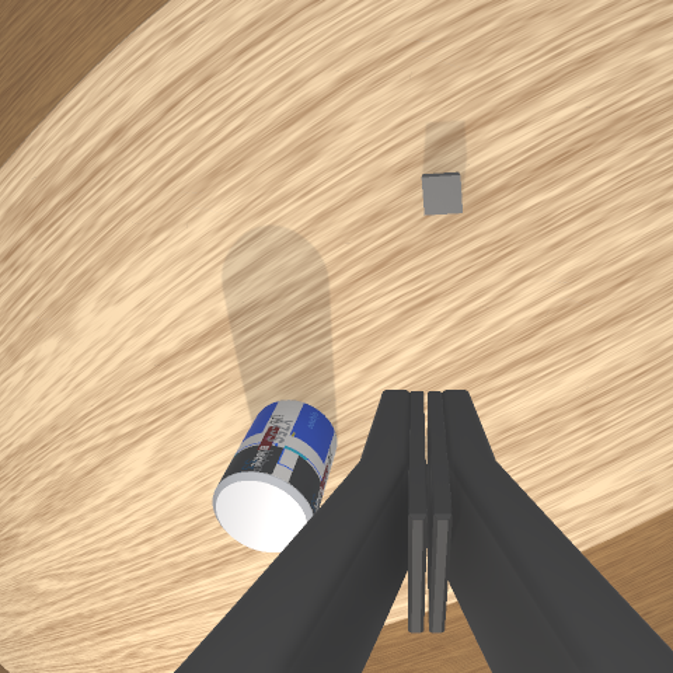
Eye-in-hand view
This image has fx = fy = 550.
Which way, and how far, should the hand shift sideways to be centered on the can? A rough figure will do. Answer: 4 inches left
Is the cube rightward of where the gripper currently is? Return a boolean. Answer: true
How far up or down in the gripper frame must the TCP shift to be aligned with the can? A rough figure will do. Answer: 6 inches down
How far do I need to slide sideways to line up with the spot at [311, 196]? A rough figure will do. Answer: 3 inches left
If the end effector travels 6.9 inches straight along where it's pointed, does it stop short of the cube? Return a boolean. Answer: true
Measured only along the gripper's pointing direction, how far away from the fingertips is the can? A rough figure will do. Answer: ~8 inches
